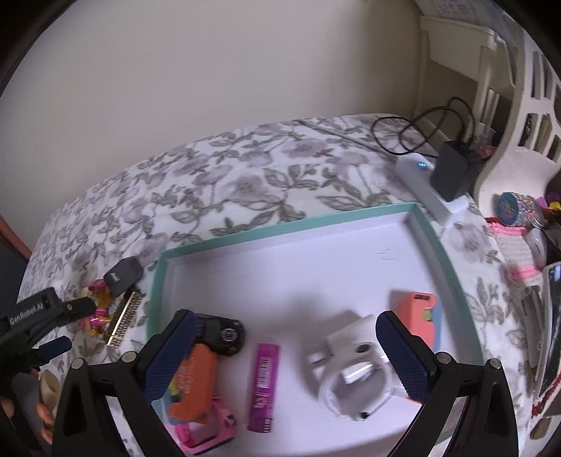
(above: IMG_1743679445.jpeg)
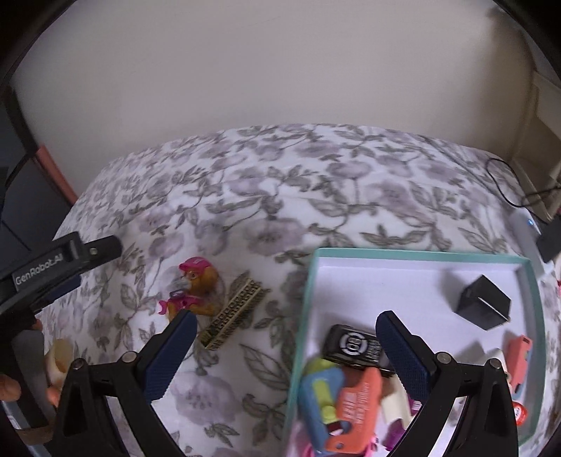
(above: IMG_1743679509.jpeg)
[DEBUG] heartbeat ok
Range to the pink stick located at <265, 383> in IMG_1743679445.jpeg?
Estimated at 5.7 inches.

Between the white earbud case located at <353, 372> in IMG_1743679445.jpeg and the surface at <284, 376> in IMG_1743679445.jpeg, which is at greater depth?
The surface at <284, 376> in IMG_1743679445.jpeg.

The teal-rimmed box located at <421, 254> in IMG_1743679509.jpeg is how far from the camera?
Somewhere near 6.8 inches.

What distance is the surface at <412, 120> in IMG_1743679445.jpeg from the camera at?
It's roughly 15.8 inches from the lens.

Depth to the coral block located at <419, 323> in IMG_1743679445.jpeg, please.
Somewhere near 5.5 inches.

